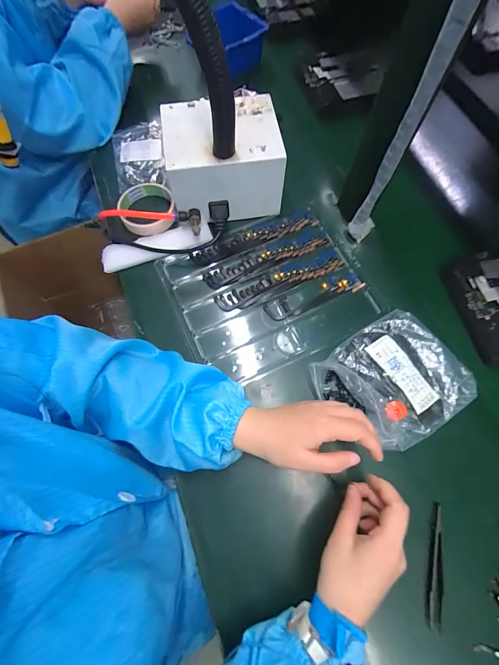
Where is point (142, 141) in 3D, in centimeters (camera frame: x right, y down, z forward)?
(-19.3, -34.4, 55.0)

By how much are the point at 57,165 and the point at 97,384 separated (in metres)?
0.537

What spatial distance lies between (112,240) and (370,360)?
41.0cm

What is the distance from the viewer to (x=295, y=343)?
0.410m

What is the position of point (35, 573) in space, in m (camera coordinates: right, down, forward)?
(-0.133, 0.150, 0.189)

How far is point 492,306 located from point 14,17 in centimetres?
78.4

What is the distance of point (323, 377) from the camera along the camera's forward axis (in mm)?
383

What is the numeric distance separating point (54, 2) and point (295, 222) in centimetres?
66.8

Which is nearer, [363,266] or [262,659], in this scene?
[262,659]

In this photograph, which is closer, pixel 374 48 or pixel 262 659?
pixel 262 659

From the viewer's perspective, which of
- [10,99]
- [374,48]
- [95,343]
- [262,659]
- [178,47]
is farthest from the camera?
[178,47]

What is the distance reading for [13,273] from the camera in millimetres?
744

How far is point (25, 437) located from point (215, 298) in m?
0.266

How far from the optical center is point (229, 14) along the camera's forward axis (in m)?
0.593

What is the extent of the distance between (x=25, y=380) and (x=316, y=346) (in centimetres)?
32.1

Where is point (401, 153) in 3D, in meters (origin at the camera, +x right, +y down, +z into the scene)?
(0.174, -0.204, 0.350)

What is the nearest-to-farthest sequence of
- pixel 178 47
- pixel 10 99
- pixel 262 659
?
pixel 262 659
pixel 10 99
pixel 178 47

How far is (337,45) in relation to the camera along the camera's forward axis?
25.82 inches

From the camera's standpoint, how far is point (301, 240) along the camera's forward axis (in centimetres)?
47.1

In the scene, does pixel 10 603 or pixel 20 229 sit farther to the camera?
pixel 20 229

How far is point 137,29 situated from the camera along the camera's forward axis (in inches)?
26.15

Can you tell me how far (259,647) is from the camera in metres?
0.257

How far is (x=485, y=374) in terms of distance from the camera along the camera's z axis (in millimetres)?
395
